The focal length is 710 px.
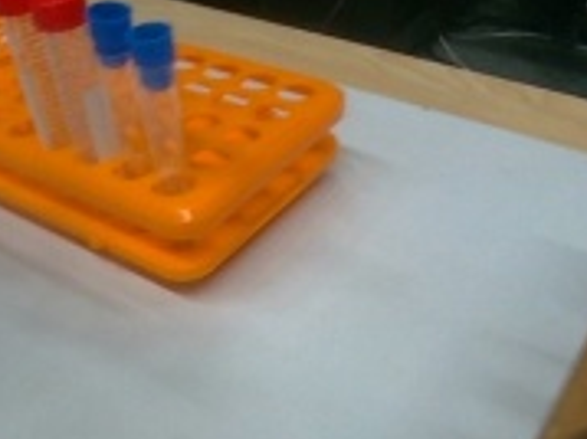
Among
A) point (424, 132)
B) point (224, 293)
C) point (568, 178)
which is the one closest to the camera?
point (224, 293)

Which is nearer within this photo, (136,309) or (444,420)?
(444,420)

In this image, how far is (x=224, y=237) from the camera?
0.301 metres

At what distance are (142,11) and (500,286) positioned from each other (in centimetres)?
42.6

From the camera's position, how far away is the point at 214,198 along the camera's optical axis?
11.03 inches

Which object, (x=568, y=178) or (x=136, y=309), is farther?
(x=568, y=178)

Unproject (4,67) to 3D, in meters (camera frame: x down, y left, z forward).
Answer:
(-0.082, 0.155, 0.379)

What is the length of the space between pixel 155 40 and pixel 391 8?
4.977 ft

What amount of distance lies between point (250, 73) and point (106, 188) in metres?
0.109

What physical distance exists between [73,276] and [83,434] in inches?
3.48

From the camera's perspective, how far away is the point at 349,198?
1.177 feet

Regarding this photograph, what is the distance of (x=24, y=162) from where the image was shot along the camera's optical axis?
0.314 m

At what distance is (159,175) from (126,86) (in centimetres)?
3.6

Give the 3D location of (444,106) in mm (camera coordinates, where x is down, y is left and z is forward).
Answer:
(-71, -95, 470)

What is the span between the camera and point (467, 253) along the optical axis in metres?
0.323

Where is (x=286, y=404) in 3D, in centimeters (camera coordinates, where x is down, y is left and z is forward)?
(6.8, 0.3, 25.7)

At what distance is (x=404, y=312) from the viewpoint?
0.966 ft

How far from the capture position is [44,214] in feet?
1.068

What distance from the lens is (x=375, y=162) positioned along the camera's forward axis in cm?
38.3

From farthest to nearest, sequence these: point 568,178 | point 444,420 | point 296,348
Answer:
point 568,178, point 296,348, point 444,420

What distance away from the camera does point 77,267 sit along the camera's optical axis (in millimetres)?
319

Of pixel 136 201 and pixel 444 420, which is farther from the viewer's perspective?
pixel 136 201

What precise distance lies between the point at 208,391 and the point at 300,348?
4.1 centimetres
